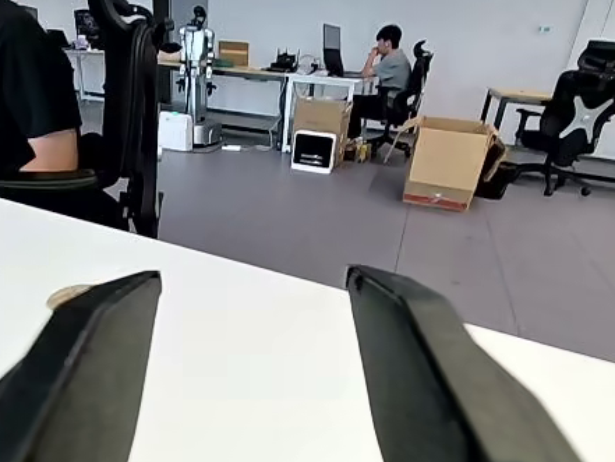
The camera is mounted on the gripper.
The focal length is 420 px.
**Depth check: which is nearer the camera, the spot at pixel <359, 323> or the spot at pixel <3, 87>?**
It looks like the spot at pixel <359, 323> is nearer.

**Need to know how much deeper the spot at pixel <32, 161> is than the spot at pixel <474, 358>.**
74.6 cm, approximately.

**Would you say the spot at pixel <35, 136> lies more than 40 cm from where the camera is? (yes/no)**
Yes.

